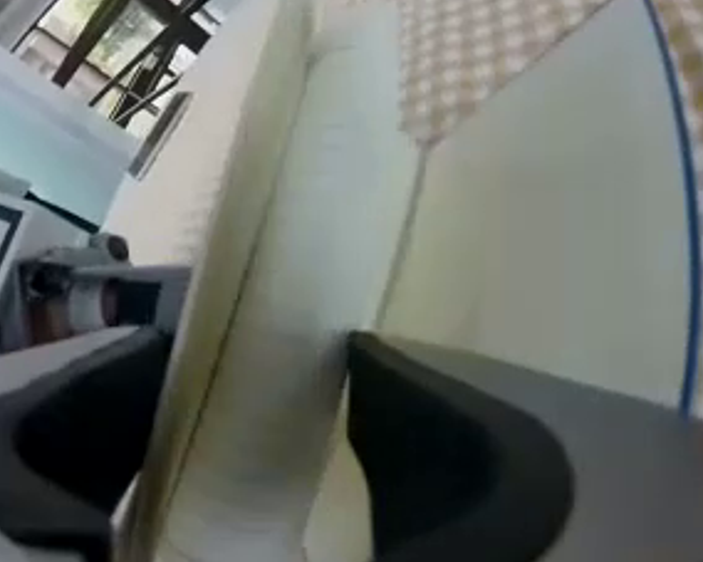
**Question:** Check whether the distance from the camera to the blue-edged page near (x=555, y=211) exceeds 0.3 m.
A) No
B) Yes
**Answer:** A

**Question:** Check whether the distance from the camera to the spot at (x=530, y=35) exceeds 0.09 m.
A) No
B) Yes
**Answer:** B

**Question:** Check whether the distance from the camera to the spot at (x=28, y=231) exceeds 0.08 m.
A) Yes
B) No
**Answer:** A

